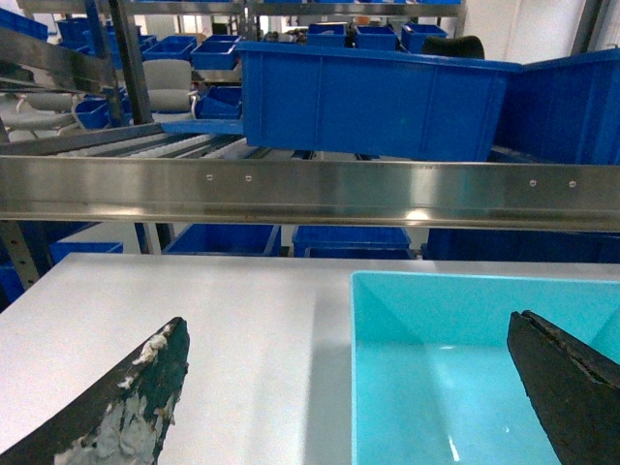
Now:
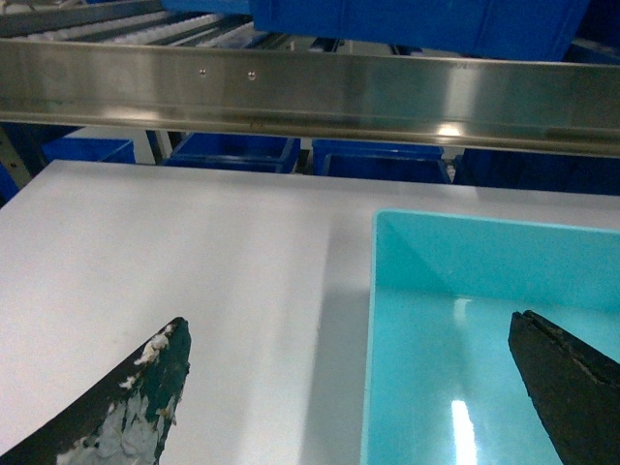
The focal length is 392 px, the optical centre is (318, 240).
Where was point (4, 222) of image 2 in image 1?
[25, 305]
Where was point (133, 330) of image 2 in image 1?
hidden
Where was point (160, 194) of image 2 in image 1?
[165, 277]
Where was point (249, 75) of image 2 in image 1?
[246, 177]
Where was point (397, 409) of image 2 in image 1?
[383, 436]
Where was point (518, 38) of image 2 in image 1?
[452, 146]
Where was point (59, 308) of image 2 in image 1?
[79, 373]
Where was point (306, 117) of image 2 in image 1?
[292, 208]
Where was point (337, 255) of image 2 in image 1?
[323, 318]
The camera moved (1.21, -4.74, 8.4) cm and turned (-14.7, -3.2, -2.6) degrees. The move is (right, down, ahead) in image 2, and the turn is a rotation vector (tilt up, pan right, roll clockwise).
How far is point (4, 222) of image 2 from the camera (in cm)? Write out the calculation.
Same point in image 1: (25, 305)
Lens distortion: small
With the camera's turn undone = (25, 305) rotated by (14.7, 3.2, 2.6) degrees = (59, 191)
Parallax in x = 59 - 4 = 55 px
Pixels from centre = 59 - 318 = -259 px
Depth = (focal length * move right - pixels from centre * move ahead) / parallax = (392 * 1.21 - (-259) * 8.4) / 55 = (474.32 - (-2175.6)) / 55 = 2649.92 / 55 = 48.2 cm
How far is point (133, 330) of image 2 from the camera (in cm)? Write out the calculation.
Same point in image 1: hidden, so can't triangulate
Depth by eye ≈ 37.4 cm
